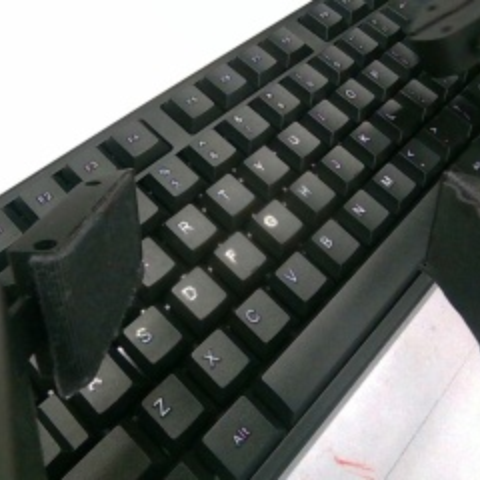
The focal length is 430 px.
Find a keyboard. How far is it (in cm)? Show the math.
Pixel: (289, 153)
Endpoints: (149, 103), (337, 401)
Size in the image = √((337 - 149)² + (401 - 103)²) = 352 px
True size ≈ 13.0 cm
Distance = focal length · true size / size in the image = 430 · 13.0 / 352 = 15.9 cm
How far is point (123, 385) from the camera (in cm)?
12.3
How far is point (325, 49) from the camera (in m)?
0.195
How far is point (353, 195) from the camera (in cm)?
16.9
